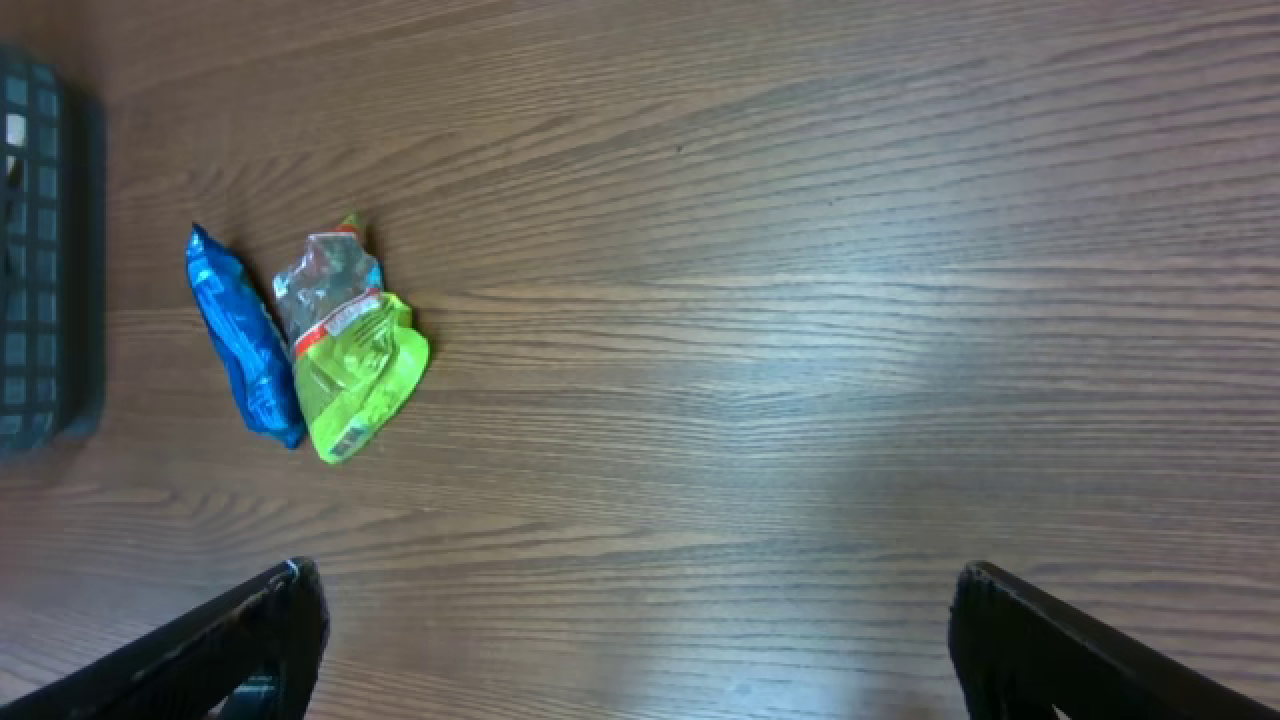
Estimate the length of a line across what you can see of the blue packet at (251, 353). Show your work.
Physical size: about 19.1 cm
Endpoints: (202, 228), (290, 449)
Apparent size = sqrt((290 - 202)^2 + (449 - 228)^2) = 238 px
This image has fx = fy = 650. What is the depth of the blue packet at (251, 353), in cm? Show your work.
Distance from the camera = focal length * physical size / apparent size = 650 * 19.1 / 238 = 52.2 cm
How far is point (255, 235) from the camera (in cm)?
54.9
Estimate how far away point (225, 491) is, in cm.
55.1
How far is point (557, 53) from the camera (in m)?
0.460
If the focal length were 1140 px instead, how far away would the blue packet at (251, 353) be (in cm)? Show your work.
Distance from the camera = focal length * physical size / apparent size = 1140 * 19.1 / 238 = 91.5 cm
